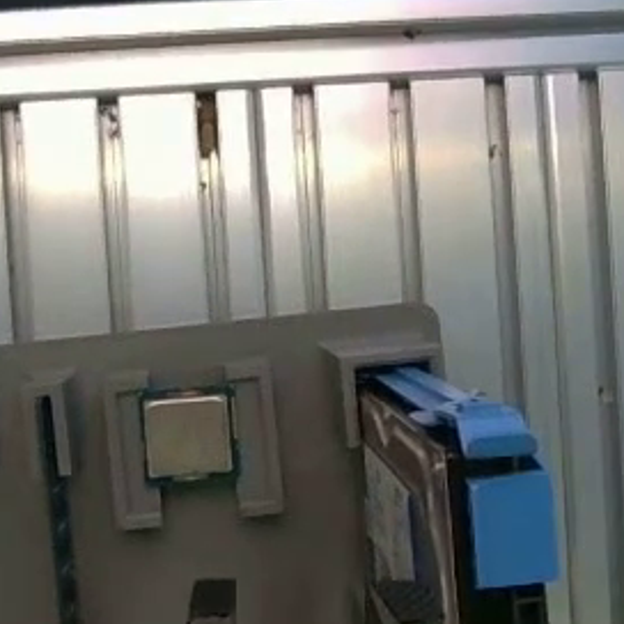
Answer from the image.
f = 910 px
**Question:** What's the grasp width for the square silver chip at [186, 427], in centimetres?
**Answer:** 3.3 centimetres

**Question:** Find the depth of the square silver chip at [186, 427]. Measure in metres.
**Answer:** 0.350 metres

